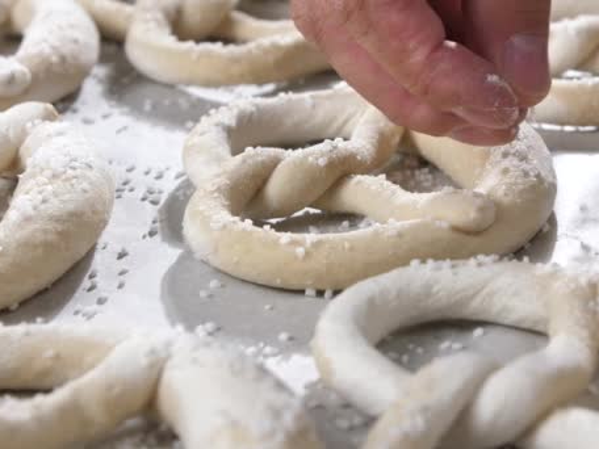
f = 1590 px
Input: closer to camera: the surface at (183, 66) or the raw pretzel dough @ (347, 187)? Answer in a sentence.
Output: Between the surface at (183, 66) and the raw pretzel dough @ (347, 187), the lens is nearest to the raw pretzel dough @ (347, 187).
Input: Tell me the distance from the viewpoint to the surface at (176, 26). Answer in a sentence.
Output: The surface at (176, 26) has a depth from the camera of 631 mm.
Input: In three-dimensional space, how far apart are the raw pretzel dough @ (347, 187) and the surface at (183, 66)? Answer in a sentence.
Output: As the crow flies, the raw pretzel dough @ (347, 187) to the surface at (183, 66) is 117 mm.
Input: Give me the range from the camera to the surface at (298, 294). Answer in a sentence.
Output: Measured from the camera, the surface at (298, 294) is 476 mm away.
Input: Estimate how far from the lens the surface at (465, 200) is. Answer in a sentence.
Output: The surface at (465, 200) sits 472 mm from the camera.
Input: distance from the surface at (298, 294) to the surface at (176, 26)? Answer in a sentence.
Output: The direct distance between the surface at (298, 294) and the surface at (176, 26) works out to 191 mm.
